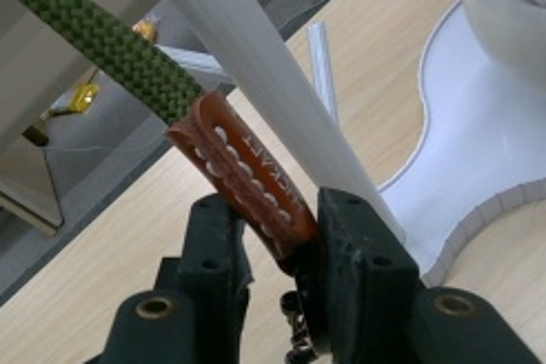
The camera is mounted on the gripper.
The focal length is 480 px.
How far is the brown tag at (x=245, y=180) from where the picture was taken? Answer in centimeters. Looks like 9.1 cm.
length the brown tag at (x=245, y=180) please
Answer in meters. Roughly 0.034 m at its longest.
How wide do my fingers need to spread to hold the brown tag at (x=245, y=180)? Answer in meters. About 0.012 m across.
